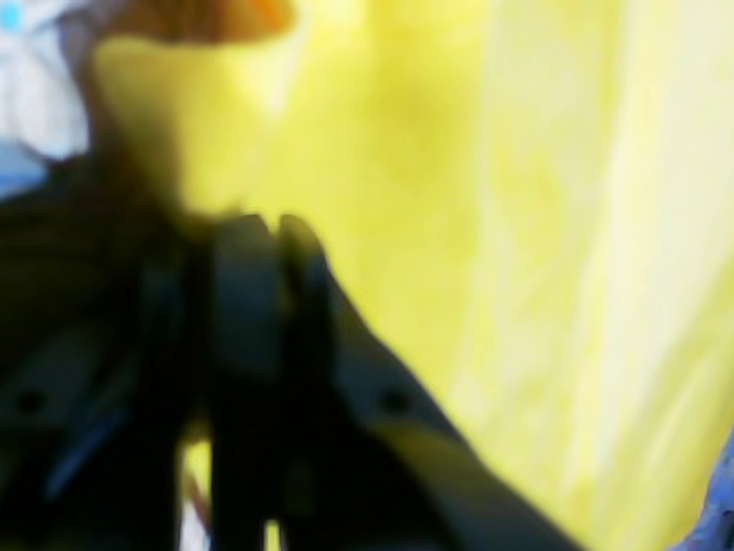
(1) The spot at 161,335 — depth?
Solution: Maybe 91 mm.
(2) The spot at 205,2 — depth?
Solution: Maybe 107 mm.
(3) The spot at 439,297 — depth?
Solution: Maybe 175 mm.
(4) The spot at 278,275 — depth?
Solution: Maybe 101 mm.
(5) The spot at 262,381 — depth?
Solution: Maybe 88 mm.
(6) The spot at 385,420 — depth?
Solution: Maybe 84 mm.
